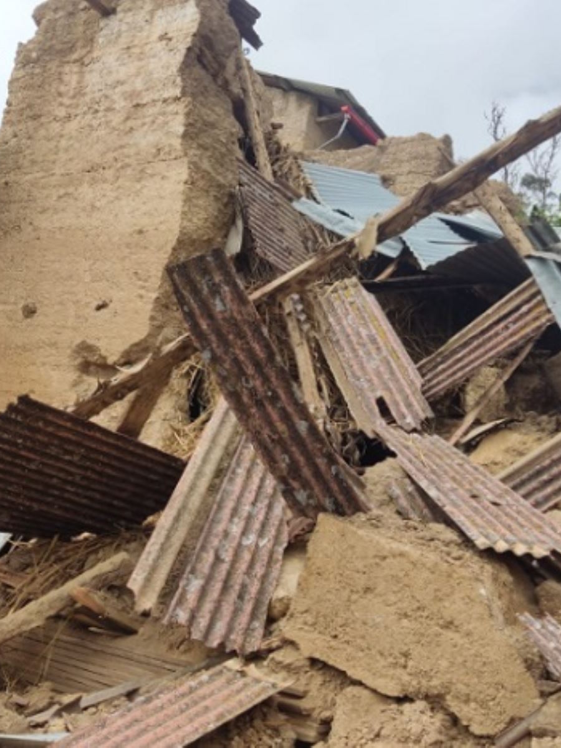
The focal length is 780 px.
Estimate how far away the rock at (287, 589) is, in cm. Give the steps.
Opposite edges: (298, 549), (275, 621)
Real span ≈ 33.2 cm
Apparent span = √((298 − 275)² + (621 − 549)²) = 76 px
Depth = focal length × real span ÷ apparent span = 780 × 33.2 ÷ 76 = 340.7 cm
